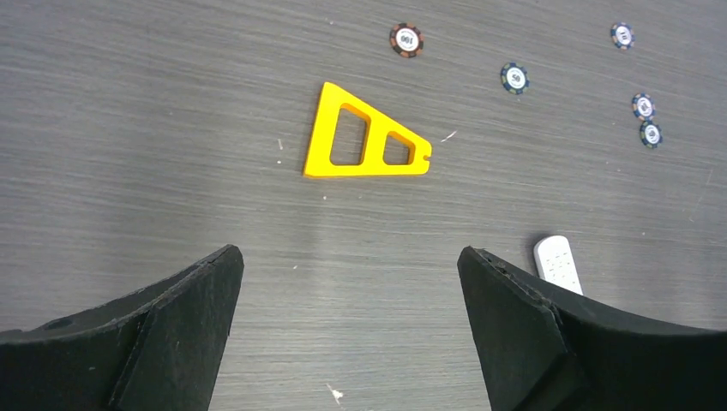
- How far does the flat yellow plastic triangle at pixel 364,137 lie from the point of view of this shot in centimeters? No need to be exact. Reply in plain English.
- I'd estimate 39 cm.
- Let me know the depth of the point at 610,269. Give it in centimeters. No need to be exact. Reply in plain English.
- About 47 cm.
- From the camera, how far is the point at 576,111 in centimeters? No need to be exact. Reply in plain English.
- Looks like 48 cm.
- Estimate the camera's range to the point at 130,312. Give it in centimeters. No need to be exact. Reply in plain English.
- It's roughly 8 cm from the lens.
